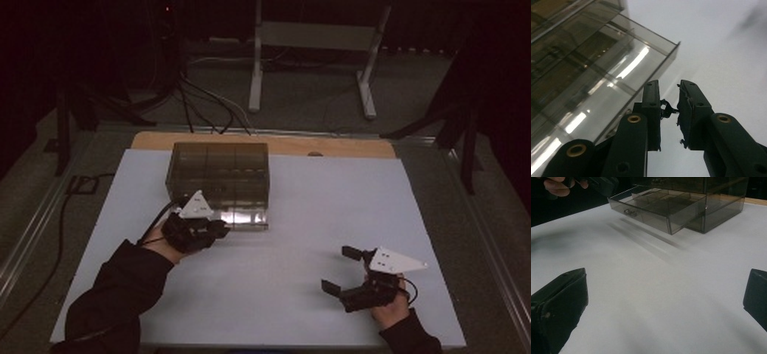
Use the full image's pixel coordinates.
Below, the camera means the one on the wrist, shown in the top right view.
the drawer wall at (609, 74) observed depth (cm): 24.0
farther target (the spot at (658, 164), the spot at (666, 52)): spot at (666, 52)
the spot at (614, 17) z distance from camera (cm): 19.4
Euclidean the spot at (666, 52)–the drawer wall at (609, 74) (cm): 9.1
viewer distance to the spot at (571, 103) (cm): 19.6
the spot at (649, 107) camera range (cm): 7.8
